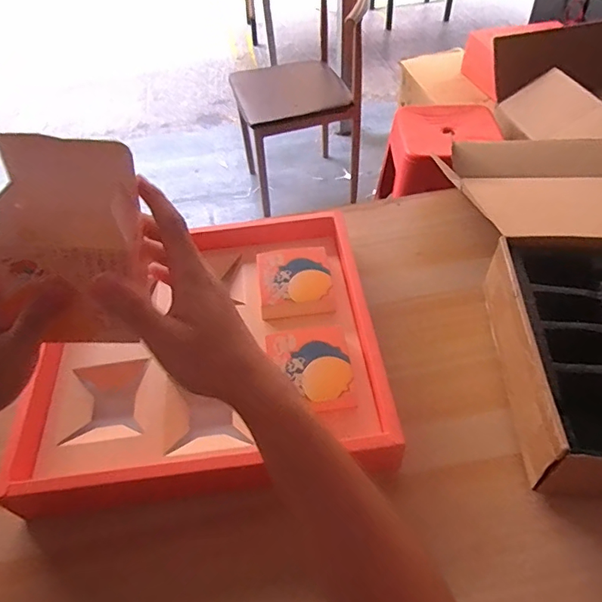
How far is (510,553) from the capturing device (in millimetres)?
430

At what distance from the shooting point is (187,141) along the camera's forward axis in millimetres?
2292

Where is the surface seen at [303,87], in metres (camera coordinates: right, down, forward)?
(0.009, -0.769, 1.722)

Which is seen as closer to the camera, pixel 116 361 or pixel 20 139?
pixel 20 139

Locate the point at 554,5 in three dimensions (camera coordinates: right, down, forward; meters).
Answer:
(1.021, -1.191, 1.932)

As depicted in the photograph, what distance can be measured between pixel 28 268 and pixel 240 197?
1762mm

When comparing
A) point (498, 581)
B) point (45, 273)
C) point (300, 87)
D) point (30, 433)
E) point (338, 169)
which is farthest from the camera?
point (338, 169)

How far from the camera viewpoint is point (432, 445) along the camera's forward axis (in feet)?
1.610

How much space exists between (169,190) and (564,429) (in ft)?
6.312

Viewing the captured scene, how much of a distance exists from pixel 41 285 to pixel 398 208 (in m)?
0.545

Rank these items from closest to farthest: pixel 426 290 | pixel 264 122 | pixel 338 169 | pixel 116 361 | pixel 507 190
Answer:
pixel 116 361
pixel 426 290
pixel 507 190
pixel 264 122
pixel 338 169

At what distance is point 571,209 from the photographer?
75.2cm

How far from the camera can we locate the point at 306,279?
575mm

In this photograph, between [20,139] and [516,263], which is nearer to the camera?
[20,139]

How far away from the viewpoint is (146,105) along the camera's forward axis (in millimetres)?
2587

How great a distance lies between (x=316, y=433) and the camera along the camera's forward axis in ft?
1.119

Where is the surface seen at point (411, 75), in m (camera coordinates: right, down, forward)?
(0.452, -0.924, 1.961)

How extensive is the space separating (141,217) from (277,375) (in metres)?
0.154

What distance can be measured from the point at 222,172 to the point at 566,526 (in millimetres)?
1965

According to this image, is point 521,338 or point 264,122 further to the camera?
point 264,122

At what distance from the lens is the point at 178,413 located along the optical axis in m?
0.512

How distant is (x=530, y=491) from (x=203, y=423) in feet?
1.054

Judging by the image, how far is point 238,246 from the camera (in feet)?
2.145
